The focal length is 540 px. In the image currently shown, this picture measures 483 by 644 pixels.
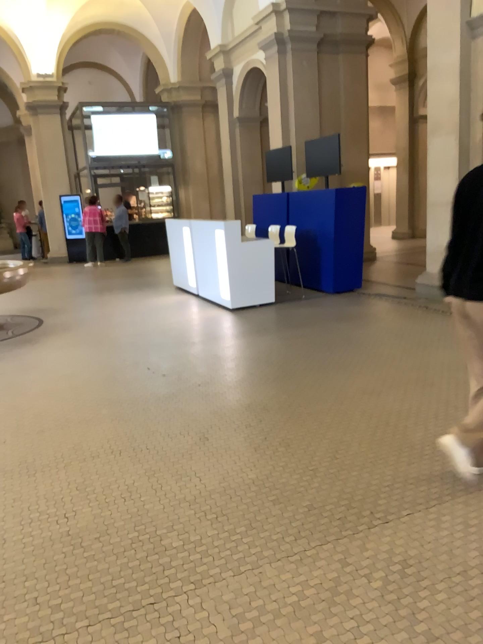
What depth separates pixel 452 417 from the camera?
3.37 m

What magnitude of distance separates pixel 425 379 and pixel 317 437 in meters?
1.24

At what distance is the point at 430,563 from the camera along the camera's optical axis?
2094 millimetres

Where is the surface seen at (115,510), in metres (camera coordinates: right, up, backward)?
(-0.61, -0.91, -2.59)

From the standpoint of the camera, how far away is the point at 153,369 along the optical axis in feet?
15.5

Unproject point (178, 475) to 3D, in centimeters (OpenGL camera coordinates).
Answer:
(-34, -83, -288)

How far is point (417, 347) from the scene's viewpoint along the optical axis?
482 cm

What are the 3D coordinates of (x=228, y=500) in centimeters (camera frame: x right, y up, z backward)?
(-7, -87, -261)

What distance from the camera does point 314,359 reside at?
4719 mm

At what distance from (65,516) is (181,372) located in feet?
7.01

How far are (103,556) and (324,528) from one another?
95 cm

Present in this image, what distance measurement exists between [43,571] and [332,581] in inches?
45.7

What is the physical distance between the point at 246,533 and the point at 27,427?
6.49 feet

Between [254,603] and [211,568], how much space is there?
0.86ft

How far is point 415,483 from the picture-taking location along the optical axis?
265cm

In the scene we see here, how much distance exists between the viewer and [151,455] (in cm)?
313

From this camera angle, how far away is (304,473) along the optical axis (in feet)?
9.27

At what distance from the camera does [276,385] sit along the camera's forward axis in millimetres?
4180
